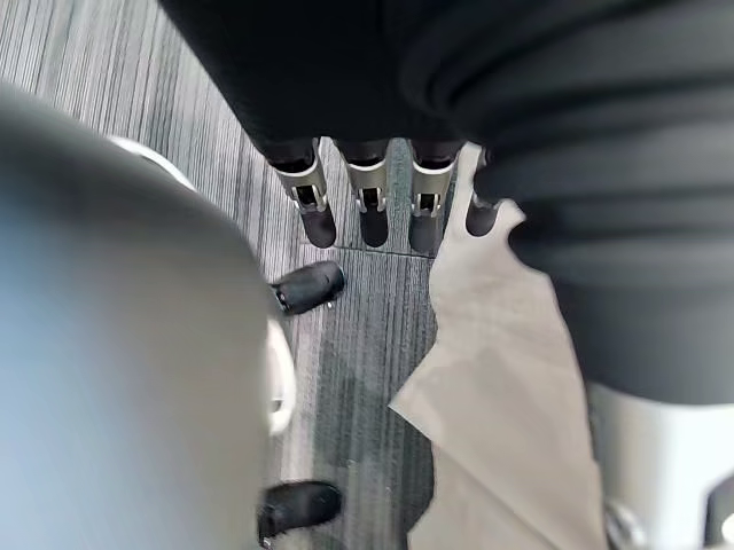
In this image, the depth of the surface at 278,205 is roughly 618 mm.
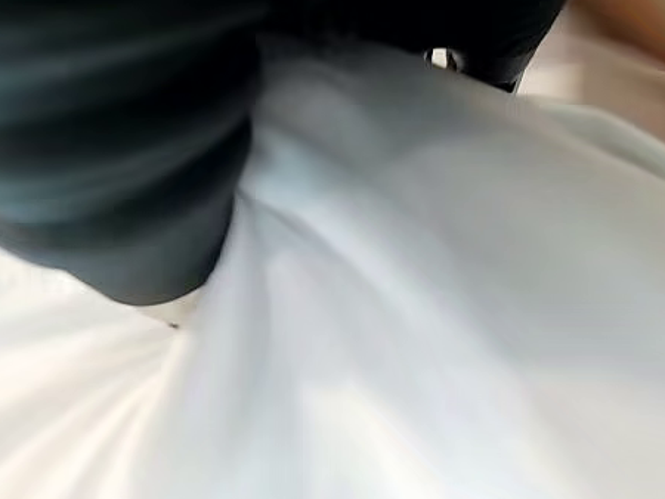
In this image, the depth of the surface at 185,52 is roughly 70 mm.
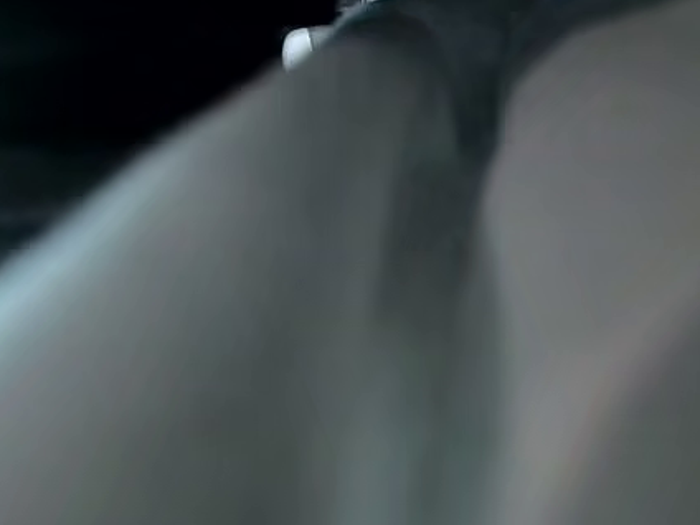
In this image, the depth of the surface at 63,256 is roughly 66 mm.
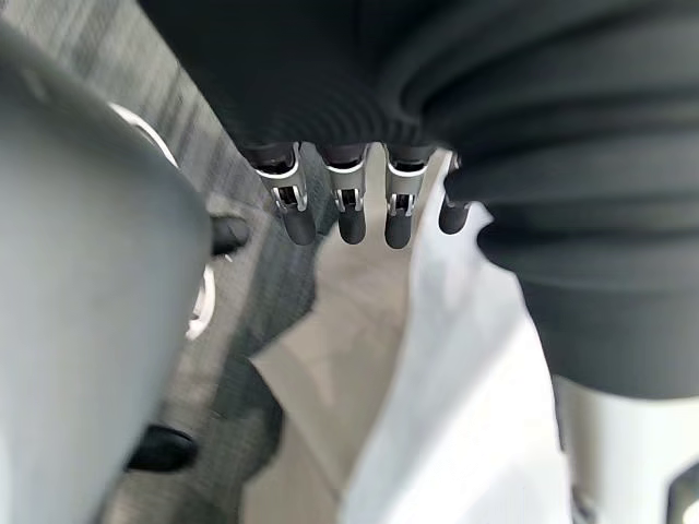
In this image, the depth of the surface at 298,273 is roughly 706 mm.
